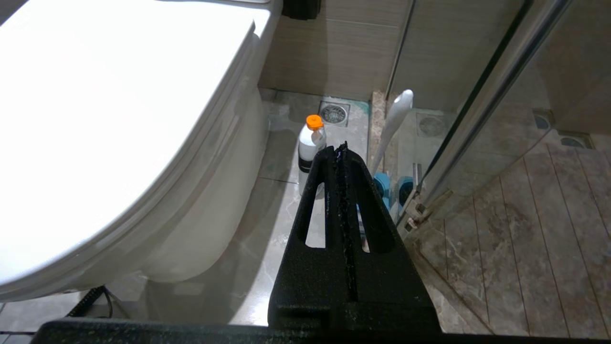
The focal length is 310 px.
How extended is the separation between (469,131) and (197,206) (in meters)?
0.461

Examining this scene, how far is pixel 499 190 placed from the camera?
33.02 inches

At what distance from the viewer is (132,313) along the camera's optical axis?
2.254ft

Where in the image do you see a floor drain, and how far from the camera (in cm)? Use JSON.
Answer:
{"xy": [334, 114], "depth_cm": 99.3}

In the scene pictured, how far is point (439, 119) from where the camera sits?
398 millimetres

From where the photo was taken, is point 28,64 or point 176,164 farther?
point 28,64

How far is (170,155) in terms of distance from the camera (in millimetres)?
362

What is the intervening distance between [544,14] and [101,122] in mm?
471

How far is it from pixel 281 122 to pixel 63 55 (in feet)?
1.926

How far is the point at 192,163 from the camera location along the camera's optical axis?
40.4 cm

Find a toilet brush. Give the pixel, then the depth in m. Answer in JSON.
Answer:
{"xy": [394, 124], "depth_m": 0.435}

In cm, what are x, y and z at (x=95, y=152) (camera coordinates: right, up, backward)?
(-25.2, 2.3, -36.4)

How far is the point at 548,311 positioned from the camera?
67.6 cm

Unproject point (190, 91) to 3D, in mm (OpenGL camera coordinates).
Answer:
(-158, 109, -419)

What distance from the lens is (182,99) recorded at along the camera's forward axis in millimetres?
411

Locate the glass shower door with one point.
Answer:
(481, 120)

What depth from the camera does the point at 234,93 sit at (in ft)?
1.573

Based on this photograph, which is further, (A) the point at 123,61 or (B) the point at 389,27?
(B) the point at 389,27

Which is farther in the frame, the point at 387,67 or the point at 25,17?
the point at 387,67

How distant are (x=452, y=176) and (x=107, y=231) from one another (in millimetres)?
391

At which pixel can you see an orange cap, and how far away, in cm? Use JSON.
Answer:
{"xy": [314, 122], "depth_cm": 62.9}
